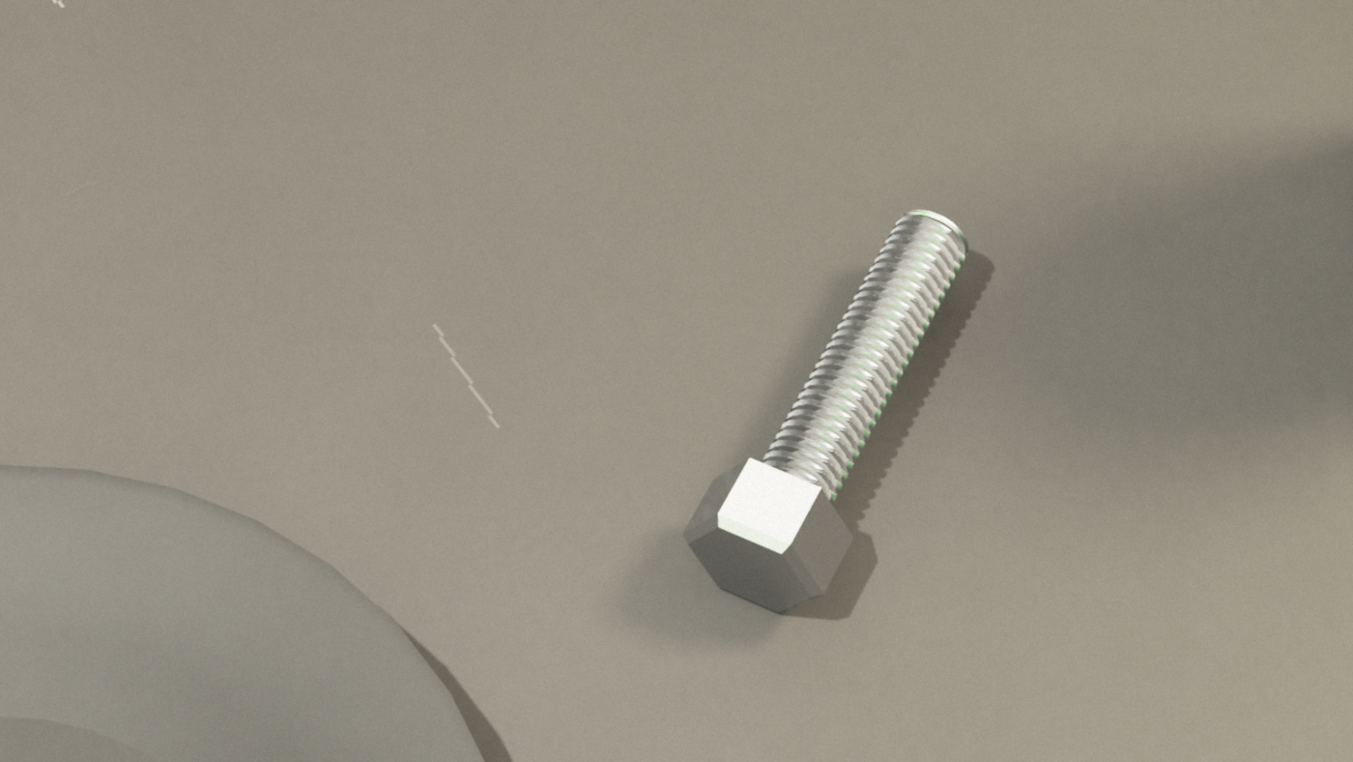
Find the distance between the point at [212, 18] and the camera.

The camera sees the point at [212, 18] at a depth of 22.9 in.

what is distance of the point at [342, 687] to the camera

The camera's distance to the point at [342, 687] comes out to 18.6 in.

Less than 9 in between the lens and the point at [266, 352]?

no

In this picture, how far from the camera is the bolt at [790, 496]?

In this image, the depth of the bolt at [790, 496] is roughly 19.1 in.

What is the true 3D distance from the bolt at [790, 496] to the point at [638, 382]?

The bolt at [790, 496] and the point at [638, 382] are 2.2 in apart.

